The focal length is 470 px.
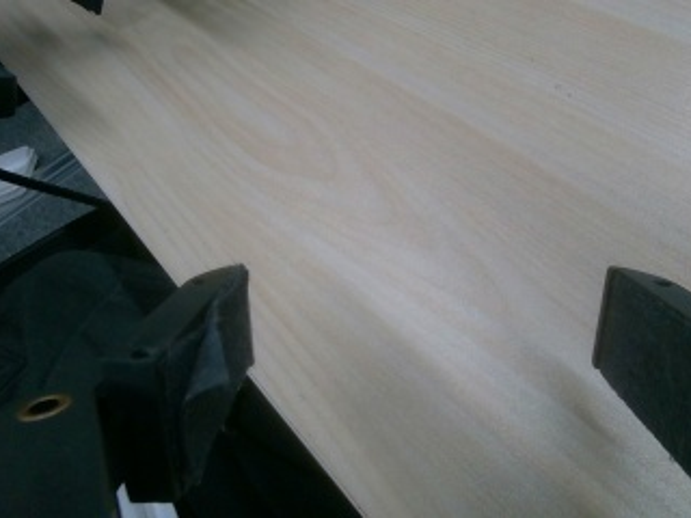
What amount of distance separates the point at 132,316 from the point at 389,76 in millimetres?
176

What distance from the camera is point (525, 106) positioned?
162 mm

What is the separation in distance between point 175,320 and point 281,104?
137 mm

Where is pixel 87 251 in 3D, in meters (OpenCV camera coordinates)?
(-0.159, -0.005, 0.302)

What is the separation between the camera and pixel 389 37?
19.9cm

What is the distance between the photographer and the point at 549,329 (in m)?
0.121

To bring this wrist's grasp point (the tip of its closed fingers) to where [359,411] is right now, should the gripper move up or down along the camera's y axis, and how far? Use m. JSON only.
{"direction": "down", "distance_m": 0.033}

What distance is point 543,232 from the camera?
0.445ft

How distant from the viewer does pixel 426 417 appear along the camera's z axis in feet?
0.384

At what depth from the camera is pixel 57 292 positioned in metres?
0.283

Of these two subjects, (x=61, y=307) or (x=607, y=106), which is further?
(x=61, y=307)

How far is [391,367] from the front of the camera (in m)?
0.126

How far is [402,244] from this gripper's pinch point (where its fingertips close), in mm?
35

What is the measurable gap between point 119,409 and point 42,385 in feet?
0.712

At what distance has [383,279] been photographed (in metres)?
0.140

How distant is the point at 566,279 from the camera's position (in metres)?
0.126

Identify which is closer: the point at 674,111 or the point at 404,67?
the point at 674,111

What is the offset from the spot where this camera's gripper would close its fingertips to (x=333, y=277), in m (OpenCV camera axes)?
(-0.020, -0.001, 0.033)

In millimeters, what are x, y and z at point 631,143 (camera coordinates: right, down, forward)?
(92, -37, 144)

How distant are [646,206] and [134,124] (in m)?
0.197

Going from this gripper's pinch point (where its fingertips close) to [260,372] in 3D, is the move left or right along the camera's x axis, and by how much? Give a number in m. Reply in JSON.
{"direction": "left", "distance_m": 0.041}

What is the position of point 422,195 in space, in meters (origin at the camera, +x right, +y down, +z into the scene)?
(0.025, -0.021, 0.152)

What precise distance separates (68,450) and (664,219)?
147mm

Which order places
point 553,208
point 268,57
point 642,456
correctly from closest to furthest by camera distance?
point 642,456 < point 553,208 < point 268,57

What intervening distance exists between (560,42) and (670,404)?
15.2cm

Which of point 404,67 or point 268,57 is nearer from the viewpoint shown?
point 404,67

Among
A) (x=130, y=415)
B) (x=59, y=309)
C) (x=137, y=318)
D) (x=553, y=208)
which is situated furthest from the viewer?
(x=59, y=309)
